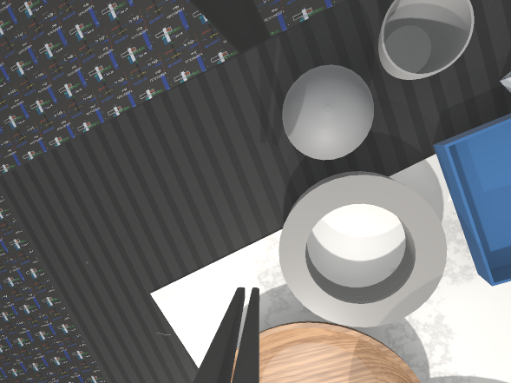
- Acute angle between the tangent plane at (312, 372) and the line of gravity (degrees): 90
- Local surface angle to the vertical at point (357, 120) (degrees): 51
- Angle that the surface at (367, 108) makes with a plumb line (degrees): 35
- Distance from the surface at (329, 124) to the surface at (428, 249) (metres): 0.111
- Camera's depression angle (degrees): 73
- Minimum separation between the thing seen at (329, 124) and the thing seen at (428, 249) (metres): 0.014
